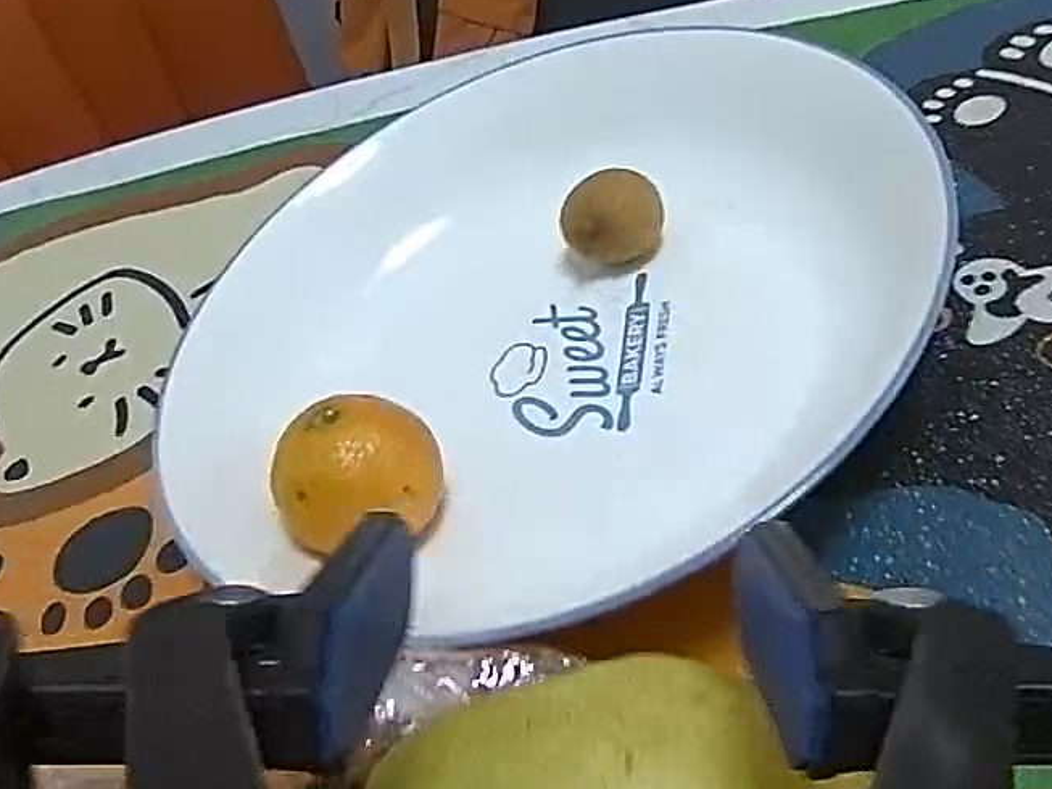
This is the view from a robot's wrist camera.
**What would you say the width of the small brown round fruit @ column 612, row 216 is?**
Probably around 2.8cm.

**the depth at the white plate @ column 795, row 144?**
The camera is 31.2cm from the white plate @ column 795, row 144.

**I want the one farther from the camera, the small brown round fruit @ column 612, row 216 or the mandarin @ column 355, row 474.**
The small brown round fruit, it's more distant.

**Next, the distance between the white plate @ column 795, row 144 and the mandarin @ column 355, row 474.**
About 14.1cm apart.

